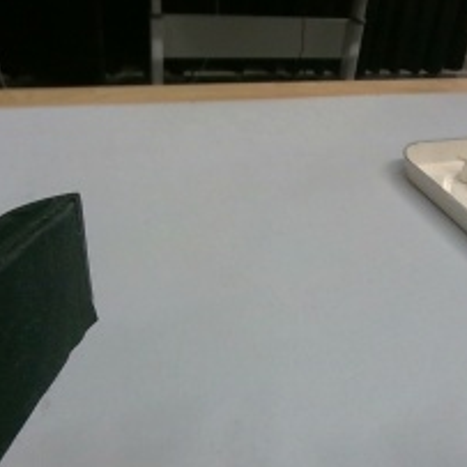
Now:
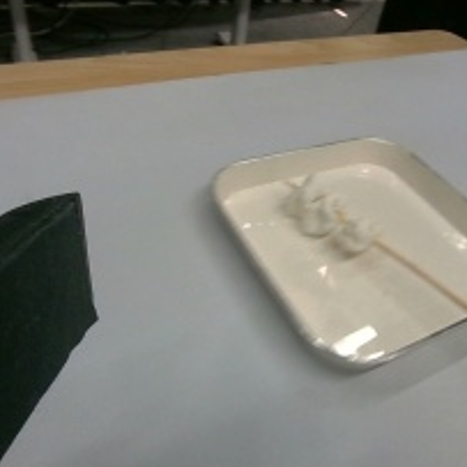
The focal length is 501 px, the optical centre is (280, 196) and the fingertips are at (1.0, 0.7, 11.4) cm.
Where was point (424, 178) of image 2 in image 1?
out of view
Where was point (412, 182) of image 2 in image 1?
out of view
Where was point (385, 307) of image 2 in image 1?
out of view
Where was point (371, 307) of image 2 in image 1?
out of view
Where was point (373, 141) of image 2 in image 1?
out of view
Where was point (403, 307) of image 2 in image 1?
out of view
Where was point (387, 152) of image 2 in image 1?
out of view
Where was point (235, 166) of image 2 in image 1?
[418, 145]
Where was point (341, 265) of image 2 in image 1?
out of view
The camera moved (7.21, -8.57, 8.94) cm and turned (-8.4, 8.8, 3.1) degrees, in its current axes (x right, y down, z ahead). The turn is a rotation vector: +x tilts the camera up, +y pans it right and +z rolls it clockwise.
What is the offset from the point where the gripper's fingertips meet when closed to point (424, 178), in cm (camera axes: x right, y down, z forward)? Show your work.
In image 1: out of view, so can't triangulate
Depth ≈ 33.8 cm
Right of the camera = (x - centre x) * depth / focal length = (424 - 280) * 33.8 / 501 = 9.7 cm
Down from the camera = (y - centre y) * depth / focal length = (178 - 196) * 33.8 / 501 = -1.2 cm
From the fingertips = (right, down, depth) - fingertips = (9.7, -1.2, 33.8) - (1.0, 0.7, 11.4) = (8.7, -1.9, 22.4) cm
Would closing now pinch that exact spot? no
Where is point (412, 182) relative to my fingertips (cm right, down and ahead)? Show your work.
In image 1: out of view, so can't triangulate
Depth ≈ 34.4 cm
Right of the camera = (x - centre x) * depth / focal length = (412 - 280) * 34.4 / 501 = 9.1 cm
Down from the camera = (y - centre y) * depth / focal length = (182 - 196) * 34.4 / 501 = -1.0 cm
From the fingertips = (right, down, depth) - fingertips = (9.1, -1.0, 34.4) - (1.0, 0.7, 11.4) = (8.1, -1.7, 23.0) cm
Would closing now pinch that exact spot? no
